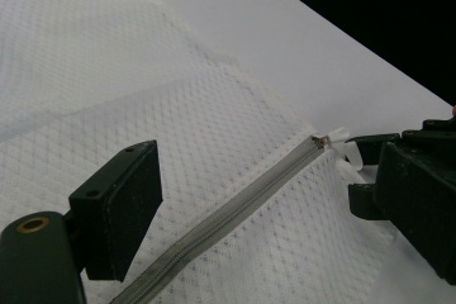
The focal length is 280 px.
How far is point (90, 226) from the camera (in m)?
0.07
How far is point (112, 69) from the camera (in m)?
0.21
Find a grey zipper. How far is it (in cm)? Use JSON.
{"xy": [226, 219], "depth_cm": 16.0}
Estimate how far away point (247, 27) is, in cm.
31.4
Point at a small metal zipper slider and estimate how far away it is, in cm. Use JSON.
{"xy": [319, 141], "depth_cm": 21.9}
